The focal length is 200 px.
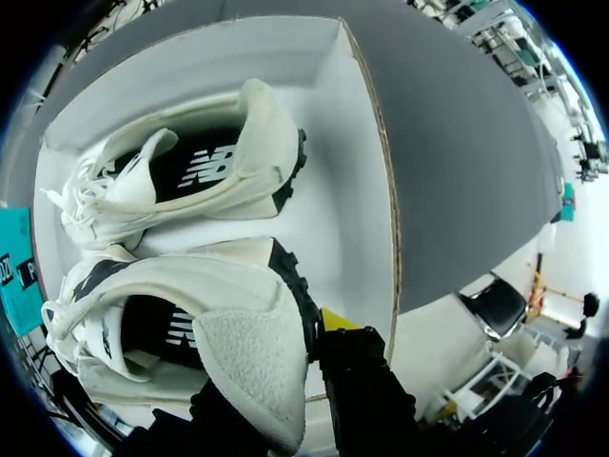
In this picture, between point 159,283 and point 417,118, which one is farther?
point 417,118

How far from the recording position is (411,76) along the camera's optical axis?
0.209m

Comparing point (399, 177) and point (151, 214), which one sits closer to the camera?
point (151, 214)

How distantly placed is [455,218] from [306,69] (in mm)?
282

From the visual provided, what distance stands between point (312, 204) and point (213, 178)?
0.097 m

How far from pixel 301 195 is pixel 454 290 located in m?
0.291

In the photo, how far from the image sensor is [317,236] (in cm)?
19.9

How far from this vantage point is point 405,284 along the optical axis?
9.19 inches

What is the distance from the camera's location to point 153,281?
0.245 feet

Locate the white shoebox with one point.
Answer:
(352, 144)

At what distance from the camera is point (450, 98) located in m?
0.226

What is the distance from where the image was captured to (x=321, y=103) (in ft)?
0.621

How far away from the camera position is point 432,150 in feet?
0.733

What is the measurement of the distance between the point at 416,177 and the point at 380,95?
4.67 inches

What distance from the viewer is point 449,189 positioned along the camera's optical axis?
0.234m

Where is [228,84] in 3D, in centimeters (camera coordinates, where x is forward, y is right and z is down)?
(16.4, -8.5, -16.5)

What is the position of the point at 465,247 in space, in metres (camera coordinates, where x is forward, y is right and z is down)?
(0.252, 0.262, 0.021)

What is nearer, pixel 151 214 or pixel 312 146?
pixel 151 214
